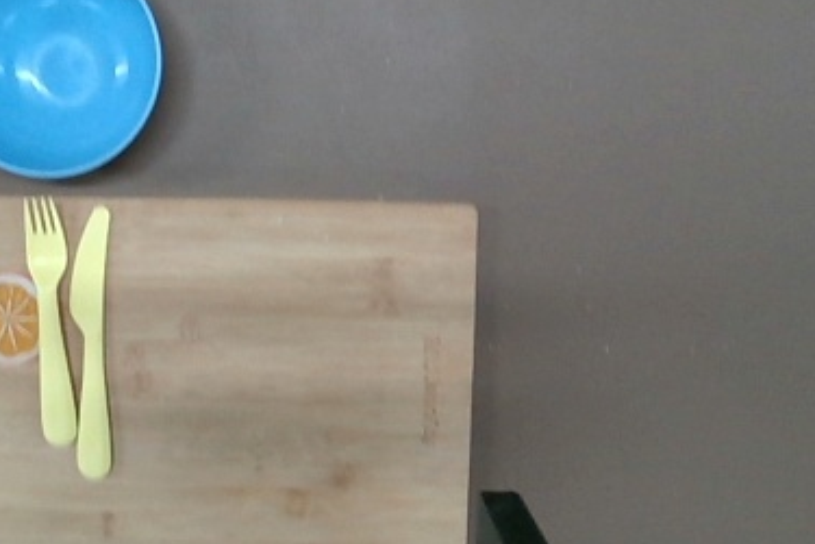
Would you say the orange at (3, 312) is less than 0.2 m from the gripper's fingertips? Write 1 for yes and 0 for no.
0
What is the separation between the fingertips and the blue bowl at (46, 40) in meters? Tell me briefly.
0.416 m in a straight line.
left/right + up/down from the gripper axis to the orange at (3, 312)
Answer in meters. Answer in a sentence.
It's 0.167 m to the left and 0.046 m down.
